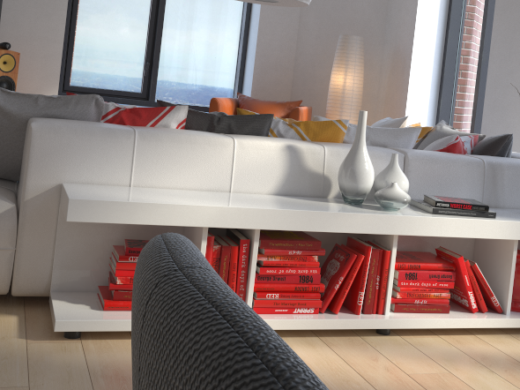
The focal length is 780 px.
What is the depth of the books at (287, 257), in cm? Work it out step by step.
Endpoints: (257, 257), (318, 258)
Real size ≈ 24.6 cm
Size in the image = sqrt((318 - 257)^2 + (258 - 257)^2) = 61 px
Distance = focal length * real size / size in the image = 780 * 24.6 / 61 = 314.6 cm
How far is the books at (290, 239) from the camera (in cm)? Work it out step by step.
Endpoints: (259, 239), (320, 241)
Real size ≈ 24.7 cm
Size in the image = sqrt((320 - 259)^2 + (241 - 239)^2) = 61 px
Distance = focal length * real size / size in the image = 780 * 24.7 / 61 = 315.8 cm
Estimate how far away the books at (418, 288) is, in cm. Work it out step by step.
Endpoints: (392, 288), (450, 288)
Real size ≈ 25.0 cm
Size in the image = 450 - 392 = 58 px
Distance = focal length * real size / size in the image = 780 * 25.0 / 58 = 336.2 cm
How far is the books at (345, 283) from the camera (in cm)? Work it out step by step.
Endpoints: (347, 246), (337, 314)
Real size ≈ 28.1 cm
Size in the image = sqrt((347 - 337)^2 + (314 - 246)^2) = 69 px
Distance = focal length * real size / size in the image = 780 * 28.1 / 69 = 317.7 cm
